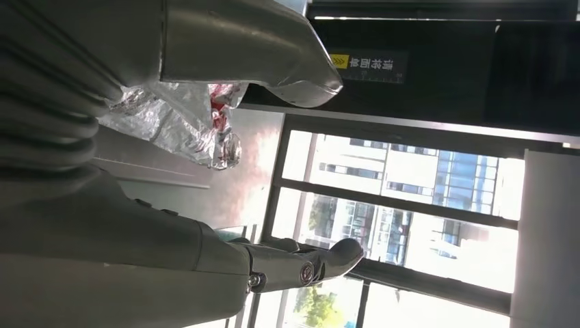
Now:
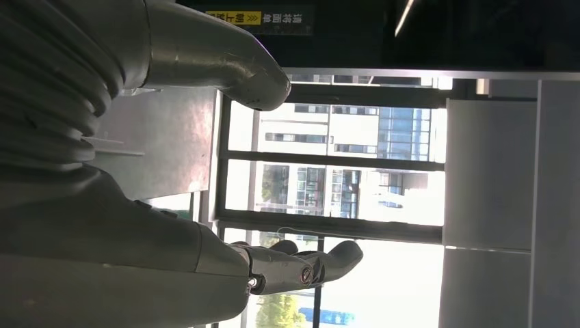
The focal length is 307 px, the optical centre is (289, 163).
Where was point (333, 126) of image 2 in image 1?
[389, 164]
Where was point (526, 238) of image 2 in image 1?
out of view
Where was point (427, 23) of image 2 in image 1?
[546, 79]
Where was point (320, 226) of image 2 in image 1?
[366, 270]
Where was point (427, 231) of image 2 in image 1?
[491, 296]
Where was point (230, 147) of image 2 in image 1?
[284, 175]
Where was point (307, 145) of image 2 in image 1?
[359, 180]
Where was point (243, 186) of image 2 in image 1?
[291, 214]
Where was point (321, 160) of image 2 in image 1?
[373, 199]
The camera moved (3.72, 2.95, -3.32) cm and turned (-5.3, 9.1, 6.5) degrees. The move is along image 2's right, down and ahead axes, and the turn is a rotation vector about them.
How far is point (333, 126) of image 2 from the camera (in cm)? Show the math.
In image 1: (389, 164)
Lens distortion: small
Without the rotation = (389, 164) rotated by (5.3, -9.1, -6.5) degrees = (336, 128)
Disparity in x = 336 - 333 = 3 px, too small to triangulate
Depth ~ 267.4 cm
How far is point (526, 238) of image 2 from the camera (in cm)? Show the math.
In image 1: out of view, so can't triangulate
Depth ~ 219.0 cm
